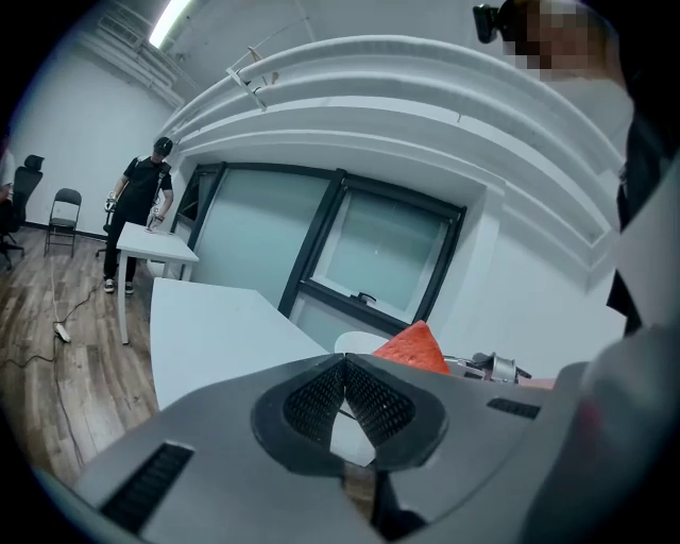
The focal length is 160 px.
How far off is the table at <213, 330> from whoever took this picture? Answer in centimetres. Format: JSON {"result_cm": 44.3}
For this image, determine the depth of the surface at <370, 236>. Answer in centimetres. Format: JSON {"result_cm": 105.6}
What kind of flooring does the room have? Wood-look plank flooring.
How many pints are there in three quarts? Six pints.
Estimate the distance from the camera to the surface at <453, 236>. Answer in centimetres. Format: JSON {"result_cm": 86.1}
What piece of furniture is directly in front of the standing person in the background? A white table.
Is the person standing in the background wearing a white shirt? No, the shirt is black.
